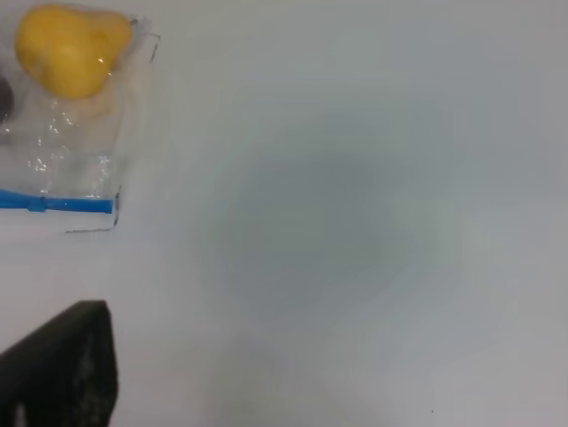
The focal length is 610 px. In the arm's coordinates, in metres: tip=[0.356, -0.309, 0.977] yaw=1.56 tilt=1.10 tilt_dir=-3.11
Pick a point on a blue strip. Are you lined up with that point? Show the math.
Blue strip: at (34, 204)
Going straight down, the gripper lands: below the picture
Offset right in the picture: about -0.224 m
Offset up in the picture: about 0.222 m
Picture right, in the arm's axes = (cos(yaw), sin(yaw)) = (cos(1.56), sin(1.56)) = (0.011, 1.000)
Picture up, in the arm's axes = (-sin(yaw), cos(yaw)) = (-1.000, 0.011)
Move = offset right * picture right + offset up * picture up = -0.224 * (0.011, 1.000) + 0.222 * (-1.000, 0.011) = (-0.224, -0.222) m
Goal = tip + move = (0.356, -0.309) + (-0.224, -0.222) = (0.132, -0.531) m
Distance to move = sqrt((-0.224)^2 + (-0.222)^2) = 0.315 m
Lined up (within 0.02 m)? 0.315 >= 0.02, so no
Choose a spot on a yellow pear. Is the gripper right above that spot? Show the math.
Yellow pear: at (68, 47)
Going straight down, the gripper lands: below the picture
Offset right in the picture: about -0.212 m
Offset up in the picture: about 0.337 m
Picture right, in the arm's axes = (cos(yaw), sin(yaw)) = (cos(1.56), sin(1.56)) = (0.011, 1.000)
Picture up, in the arm's axes = (-sin(yaw), cos(yaw)) = (-1.000, 0.011)
Move = offset right * picture right + offset up * picture up = -0.212 * (0.011, 1.000) + 0.337 * (-1.000, 0.011) = (-0.339, -0.208) m
Goal = tip + move = (0.356, -0.309) + (-0.339, -0.208) = (0.017, -0.517) m
Distance to move = sqrt((-0.339)^2 + (-0.208)^2) = 0.398 m
Lined up (within 0.02 m)? 0.398 >= 0.02, so no
